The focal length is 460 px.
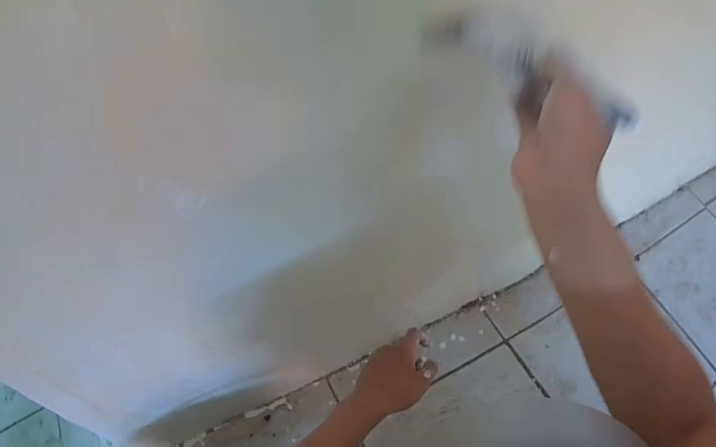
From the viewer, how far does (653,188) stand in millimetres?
832

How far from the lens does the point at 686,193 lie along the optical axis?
887mm

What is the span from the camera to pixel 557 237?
0.896ft

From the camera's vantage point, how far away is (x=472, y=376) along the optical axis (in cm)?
73.8

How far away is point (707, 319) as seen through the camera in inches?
26.71

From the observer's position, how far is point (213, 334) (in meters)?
0.566

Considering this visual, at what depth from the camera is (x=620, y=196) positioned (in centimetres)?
80.7

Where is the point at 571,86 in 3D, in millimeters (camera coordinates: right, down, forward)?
(139, -94, 271)

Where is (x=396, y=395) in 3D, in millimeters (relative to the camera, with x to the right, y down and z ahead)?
(35, 176, 444)

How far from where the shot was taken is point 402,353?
0.514 metres

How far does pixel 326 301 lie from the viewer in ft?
2.039
